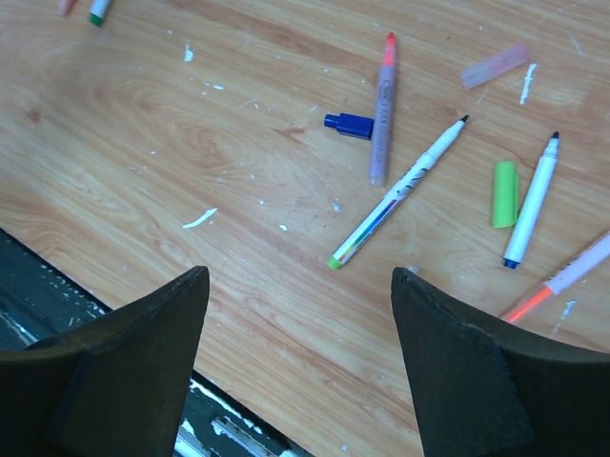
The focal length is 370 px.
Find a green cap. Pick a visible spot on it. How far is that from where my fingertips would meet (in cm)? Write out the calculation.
Where the fingertips would meet: at (286, 275), depth ≈ 14.9 cm
Green cap: at (505, 192), depth ≈ 22.6 cm
Forward = object depth - fingertip depth = 22.6 - 14.9 = 7.7 cm
Right of the fingertips ≈ 13.1 cm
Down from the fingertips ≈ -4.0 cm
Total distance = sqrt(forward^2 + right^2 + down^2) = sqrt(7.7^2 + 13.1^2 + (-4.0)^2) = 15.7 cm
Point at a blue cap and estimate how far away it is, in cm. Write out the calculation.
Pixel: (350, 125)
Edge pixels: (324, 120), (372, 129)
Size in the image = sqrt((372 - 324)^2 + (129 - 120)^2) = 49 px
Physical size ≈ 3.4 cm
Distance = focal length * physical size / size in the image = 370 * 3.4 / 49 = 25.7 cm
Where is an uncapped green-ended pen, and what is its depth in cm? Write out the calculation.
Pixel: (399, 191)
Edge pixels: (331, 268), (465, 117)
Size in the image = sqrt((465 - 331)^2 + (268 - 117)^2) = 202 px
Physical size ≈ 13.2 cm
Distance = focal length * physical size / size in the image = 370 * 13.2 / 202 = 24.2 cm
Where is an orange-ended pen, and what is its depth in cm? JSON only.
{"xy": [563, 286], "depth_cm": 21.7}
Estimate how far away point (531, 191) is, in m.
0.224
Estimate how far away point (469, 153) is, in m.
0.241
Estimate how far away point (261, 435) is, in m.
0.282
